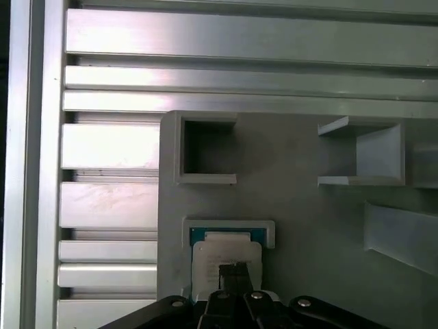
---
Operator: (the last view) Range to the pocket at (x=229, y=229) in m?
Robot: approximately 0.171 metres
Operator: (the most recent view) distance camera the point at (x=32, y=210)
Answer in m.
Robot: approximately 0.183 metres
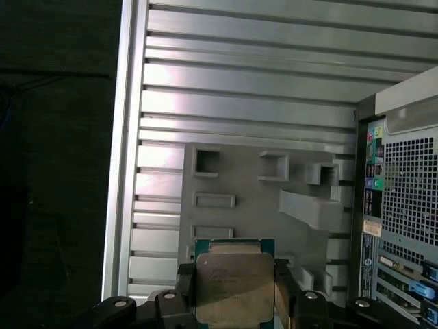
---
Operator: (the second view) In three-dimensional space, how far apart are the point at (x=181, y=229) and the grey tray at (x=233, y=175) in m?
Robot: approximately 0.107 metres
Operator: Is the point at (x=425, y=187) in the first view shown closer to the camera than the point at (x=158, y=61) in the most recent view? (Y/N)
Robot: Y
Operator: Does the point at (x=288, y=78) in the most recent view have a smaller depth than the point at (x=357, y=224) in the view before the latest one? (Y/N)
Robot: N
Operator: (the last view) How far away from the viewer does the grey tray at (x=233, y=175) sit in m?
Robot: approximately 0.392 metres
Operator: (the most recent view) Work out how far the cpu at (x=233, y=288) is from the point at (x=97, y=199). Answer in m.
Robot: approximately 1.196 metres
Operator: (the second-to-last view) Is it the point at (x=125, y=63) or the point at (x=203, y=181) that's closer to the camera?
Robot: the point at (x=203, y=181)
